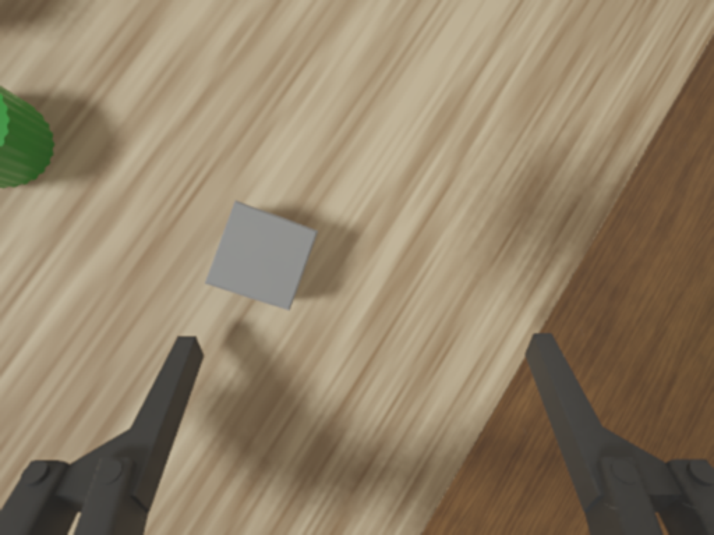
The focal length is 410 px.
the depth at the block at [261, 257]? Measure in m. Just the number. 0.109
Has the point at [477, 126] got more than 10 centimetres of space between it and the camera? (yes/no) yes
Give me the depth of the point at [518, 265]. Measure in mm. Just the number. 153
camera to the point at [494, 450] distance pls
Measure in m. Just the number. 1.112
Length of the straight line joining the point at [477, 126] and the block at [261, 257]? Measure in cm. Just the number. 9.2
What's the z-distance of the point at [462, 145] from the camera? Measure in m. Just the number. 0.146
